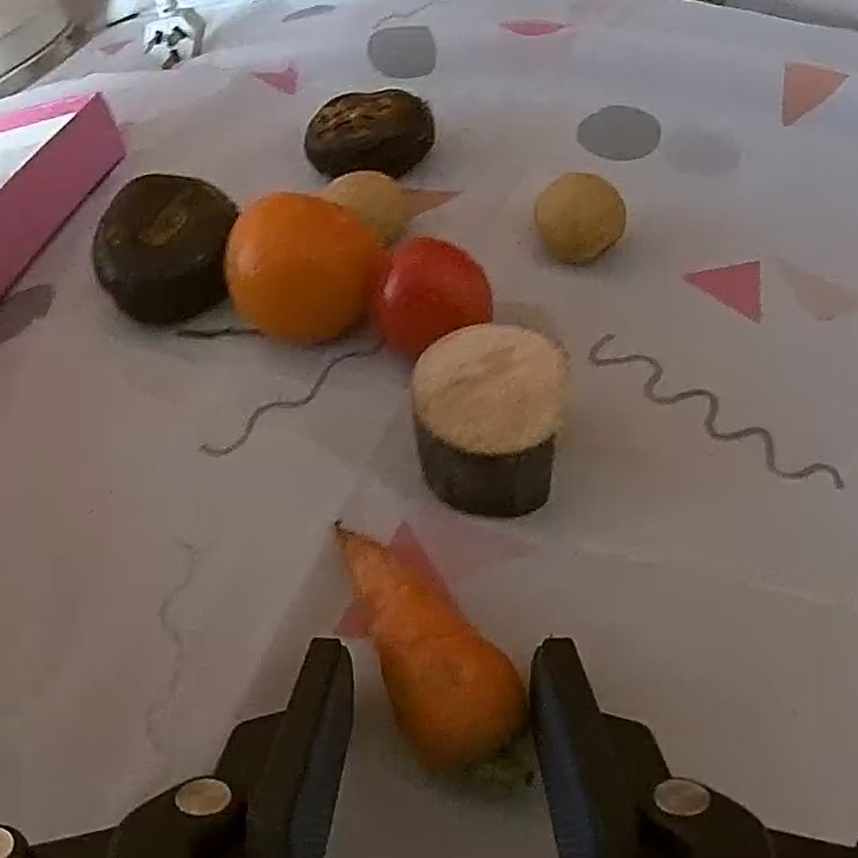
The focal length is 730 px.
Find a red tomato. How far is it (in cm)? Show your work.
Location: (436, 294)
Endpoints: (372, 319), (478, 264)
Size in the image = sqrt((478 - 372)^2 + (319 - 264)^2) = 119 px
Physical size ≈ 2.8 cm
Distance = focal length * physical size / size in the image = 730 * 2.8 / 119 = 17.2 cm
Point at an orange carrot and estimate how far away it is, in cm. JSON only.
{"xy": [445, 657], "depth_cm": 11.1}
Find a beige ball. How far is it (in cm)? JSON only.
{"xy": [577, 217], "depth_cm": 18.5}
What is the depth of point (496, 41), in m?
0.251
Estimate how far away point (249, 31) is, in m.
0.347
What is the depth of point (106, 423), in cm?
17.1
